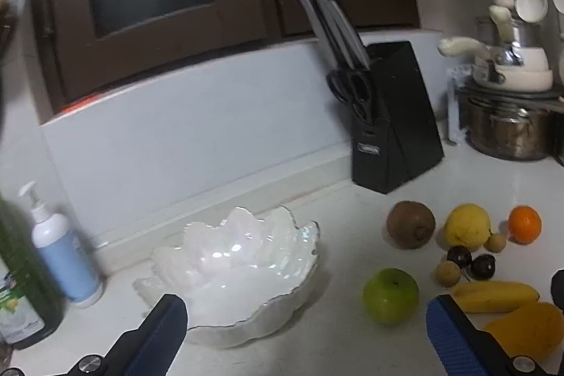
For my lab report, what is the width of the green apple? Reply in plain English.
The real-world width of the green apple is close to 5.0 centimetres.

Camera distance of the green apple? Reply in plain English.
Looking through the camera, the green apple is about 26.2 centimetres away.

